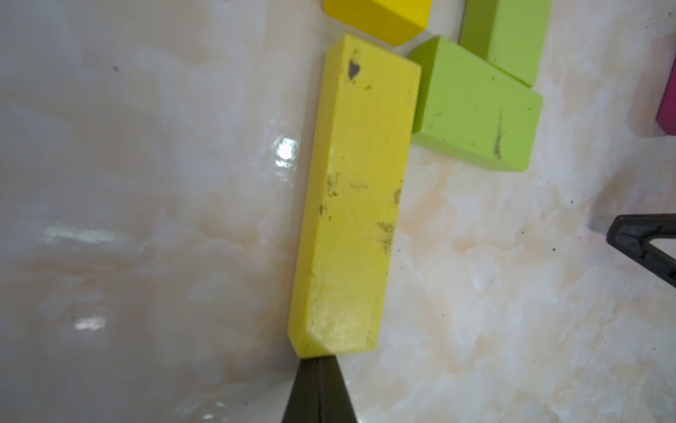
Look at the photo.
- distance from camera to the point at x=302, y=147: 85 mm
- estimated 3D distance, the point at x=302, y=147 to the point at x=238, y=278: 45 mm
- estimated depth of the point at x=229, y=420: 88 mm
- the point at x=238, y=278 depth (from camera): 82 mm
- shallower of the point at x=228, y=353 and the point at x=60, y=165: The point at x=60, y=165
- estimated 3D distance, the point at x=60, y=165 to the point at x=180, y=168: 26 mm
